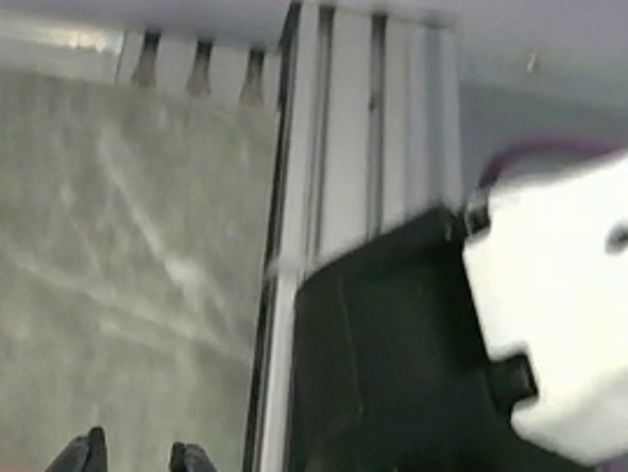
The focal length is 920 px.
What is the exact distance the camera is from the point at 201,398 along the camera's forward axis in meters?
0.380

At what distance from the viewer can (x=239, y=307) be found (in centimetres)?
41.1

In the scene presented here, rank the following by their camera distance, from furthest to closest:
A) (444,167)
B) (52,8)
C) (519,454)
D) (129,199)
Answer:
(52,8), (444,167), (129,199), (519,454)

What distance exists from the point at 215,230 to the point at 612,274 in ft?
0.789

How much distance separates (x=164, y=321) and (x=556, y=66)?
28.2 centimetres

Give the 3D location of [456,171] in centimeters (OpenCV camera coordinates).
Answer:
(7.0, -3.1, 48.6)

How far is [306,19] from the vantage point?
52.9cm

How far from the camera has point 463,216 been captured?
10.00 inches

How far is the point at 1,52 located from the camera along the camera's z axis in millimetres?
477

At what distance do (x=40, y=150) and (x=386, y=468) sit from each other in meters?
0.261

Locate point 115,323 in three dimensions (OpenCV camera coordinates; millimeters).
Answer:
(-87, 38, 391)

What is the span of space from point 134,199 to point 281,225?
0.233 ft

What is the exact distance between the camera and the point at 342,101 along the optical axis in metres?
0.499

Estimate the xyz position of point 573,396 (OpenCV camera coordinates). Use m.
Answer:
(0.060, 0.038, 0.221)

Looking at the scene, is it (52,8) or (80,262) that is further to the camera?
(52,8)

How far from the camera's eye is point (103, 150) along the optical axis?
44.6 centimetres

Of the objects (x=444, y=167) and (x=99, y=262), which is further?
(x=444, y=167)

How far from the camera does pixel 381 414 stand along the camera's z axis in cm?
24.1

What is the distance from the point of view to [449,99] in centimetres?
51.5

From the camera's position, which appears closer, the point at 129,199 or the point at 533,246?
the point at 533,246

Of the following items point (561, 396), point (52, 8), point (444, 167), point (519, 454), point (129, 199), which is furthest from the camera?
point (52, 8)

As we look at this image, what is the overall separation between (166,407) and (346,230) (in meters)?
0.130
